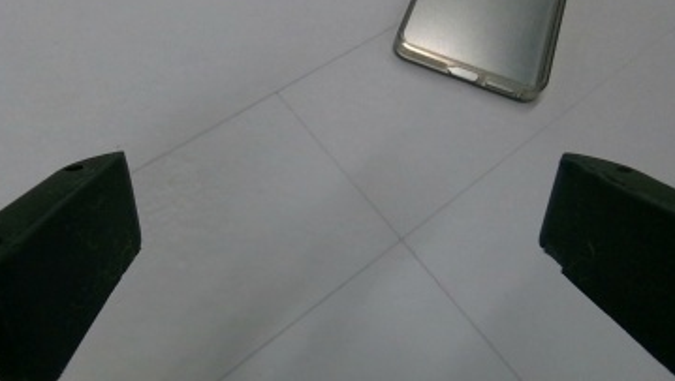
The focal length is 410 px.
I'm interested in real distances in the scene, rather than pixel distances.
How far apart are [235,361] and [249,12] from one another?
175 mm

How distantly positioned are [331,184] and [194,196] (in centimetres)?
6.0

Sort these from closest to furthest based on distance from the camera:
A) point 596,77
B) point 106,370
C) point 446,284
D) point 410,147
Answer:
point 106,370, point 446,284, point 410,147, point 596,77

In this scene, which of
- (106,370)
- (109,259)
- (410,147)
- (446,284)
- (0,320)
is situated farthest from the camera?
(410,147)

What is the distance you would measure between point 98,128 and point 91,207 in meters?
0.13

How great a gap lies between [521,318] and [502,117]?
0.320ft

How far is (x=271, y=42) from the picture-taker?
0.696ft

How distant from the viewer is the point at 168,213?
0.17 meters

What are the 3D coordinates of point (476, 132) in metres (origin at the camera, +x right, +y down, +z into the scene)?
(0.067, -0.028, 0.203)

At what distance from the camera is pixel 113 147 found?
17.7 cm

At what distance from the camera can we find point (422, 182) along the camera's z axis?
7.42 inches

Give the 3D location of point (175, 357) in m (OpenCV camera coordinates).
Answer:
(-0.060, 0.062, 0.147)

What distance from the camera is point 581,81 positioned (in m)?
0.22

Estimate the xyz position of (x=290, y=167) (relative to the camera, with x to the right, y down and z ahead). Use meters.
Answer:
(-0.021, -0.010, 0.184)

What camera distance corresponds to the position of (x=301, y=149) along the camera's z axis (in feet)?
0.62

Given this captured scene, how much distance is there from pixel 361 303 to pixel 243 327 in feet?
0.16

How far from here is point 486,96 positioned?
21.3 centimetres

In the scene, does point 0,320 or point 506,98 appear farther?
point 506,98

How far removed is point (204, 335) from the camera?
5.95 inches

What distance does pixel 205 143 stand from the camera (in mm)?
184

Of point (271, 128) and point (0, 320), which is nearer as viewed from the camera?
point (0, 320)

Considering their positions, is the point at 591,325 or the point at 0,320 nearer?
the point at 0,320

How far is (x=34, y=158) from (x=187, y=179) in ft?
0.22
